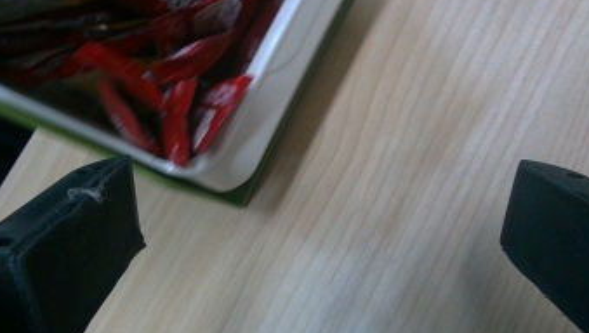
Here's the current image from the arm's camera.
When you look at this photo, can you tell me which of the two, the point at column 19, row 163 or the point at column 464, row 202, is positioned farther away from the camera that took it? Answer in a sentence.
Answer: My answer is the point at column 19, row 163.
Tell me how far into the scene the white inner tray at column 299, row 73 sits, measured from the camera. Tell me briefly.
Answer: 13.7 centimeters from the camera.
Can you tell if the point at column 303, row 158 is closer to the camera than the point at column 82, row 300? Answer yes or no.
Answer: no
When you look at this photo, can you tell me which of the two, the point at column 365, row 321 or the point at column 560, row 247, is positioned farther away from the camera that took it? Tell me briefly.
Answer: Probably the point at column 365, row 321.
